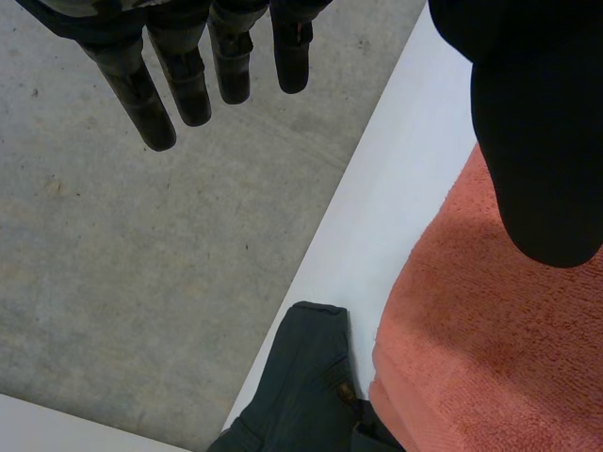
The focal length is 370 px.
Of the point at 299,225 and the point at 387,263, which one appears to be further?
the point at 299,225

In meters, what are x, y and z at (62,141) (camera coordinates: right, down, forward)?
(-0.369, -0.135, 0.564)

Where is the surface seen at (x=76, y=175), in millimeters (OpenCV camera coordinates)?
(-352, -84, 572)

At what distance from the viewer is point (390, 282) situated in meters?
0.347

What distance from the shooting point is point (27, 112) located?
0.551 m

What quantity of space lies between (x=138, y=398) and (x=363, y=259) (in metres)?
0.467

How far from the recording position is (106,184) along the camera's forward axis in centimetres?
58.3

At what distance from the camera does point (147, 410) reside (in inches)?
24.46

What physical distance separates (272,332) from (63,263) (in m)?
0.352

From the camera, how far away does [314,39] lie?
649mm

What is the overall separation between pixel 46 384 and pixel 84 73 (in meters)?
0.492

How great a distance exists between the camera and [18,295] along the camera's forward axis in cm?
56.4

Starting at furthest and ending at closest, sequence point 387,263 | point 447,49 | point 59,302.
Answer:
point 59,302 > point 447,49 > point 387,263

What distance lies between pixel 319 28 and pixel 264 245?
1.296 feet

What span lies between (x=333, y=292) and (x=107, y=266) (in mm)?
375

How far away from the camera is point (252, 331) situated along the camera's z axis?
2.151 ft

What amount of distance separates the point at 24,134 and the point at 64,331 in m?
0.311

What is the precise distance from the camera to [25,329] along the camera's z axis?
0.570m

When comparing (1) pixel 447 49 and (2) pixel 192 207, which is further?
(2) pixel 192 207

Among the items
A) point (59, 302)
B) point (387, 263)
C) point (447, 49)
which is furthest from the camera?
point (59, 302)

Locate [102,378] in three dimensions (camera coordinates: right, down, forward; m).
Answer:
(-0.328, 0.244, 0.601)

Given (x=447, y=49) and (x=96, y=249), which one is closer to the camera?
(x=447, y=49)

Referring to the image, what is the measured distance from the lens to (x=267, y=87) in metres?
0.634
